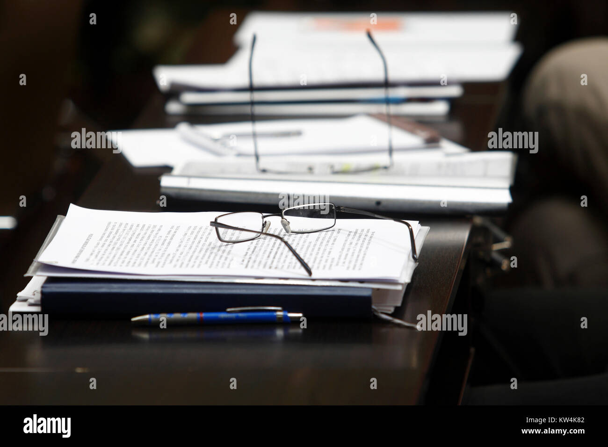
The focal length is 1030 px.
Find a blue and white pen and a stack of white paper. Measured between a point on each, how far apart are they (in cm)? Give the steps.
Blue and white pen: at (220, 317), depth: about 81.3 cm
Stack of white paper: at (222, 260), depth: about 84.1 cm
Difference in the image plane: about 4.4 cm
Depth difference = 84.1 - 81.3 = 2.8 cm
Straight-line distance = sqrt(difference in the image plane^2 + depth difference^2) = sqrt(4.4^2 + 2.8^2) = 5.2 cm
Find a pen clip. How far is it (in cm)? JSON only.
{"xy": [253, 309], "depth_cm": 81.3}
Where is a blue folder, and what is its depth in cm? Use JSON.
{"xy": [196, 297], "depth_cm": 81.4}
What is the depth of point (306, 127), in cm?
116.4
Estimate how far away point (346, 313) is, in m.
0.813
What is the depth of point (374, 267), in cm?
81.8
